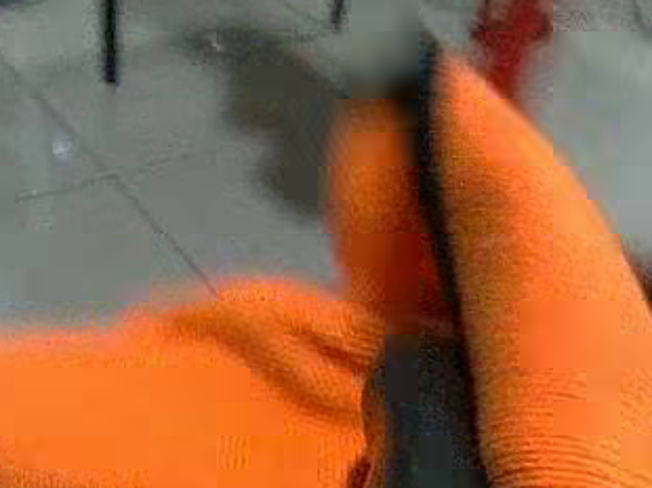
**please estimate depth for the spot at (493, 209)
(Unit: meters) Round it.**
0.09 m from the camera.

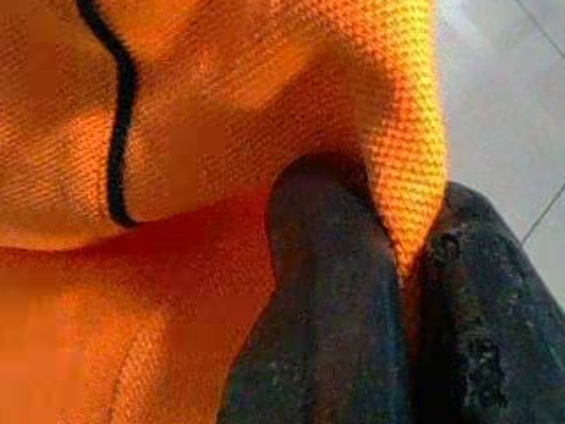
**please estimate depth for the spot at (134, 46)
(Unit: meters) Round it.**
0.11 m from the camera.

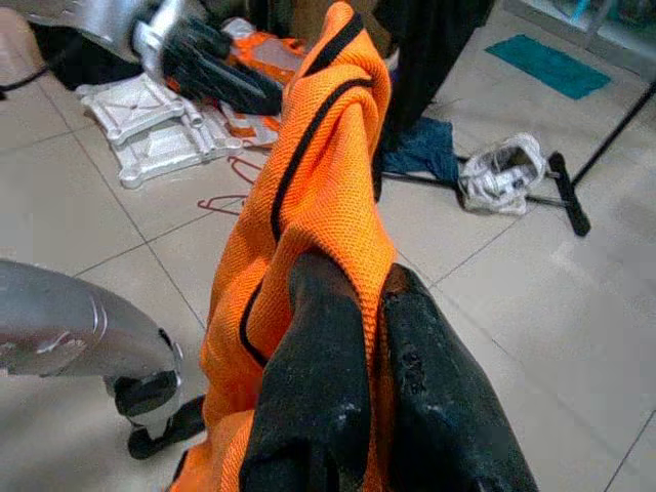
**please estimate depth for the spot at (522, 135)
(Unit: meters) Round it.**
1.34 m from the camera.

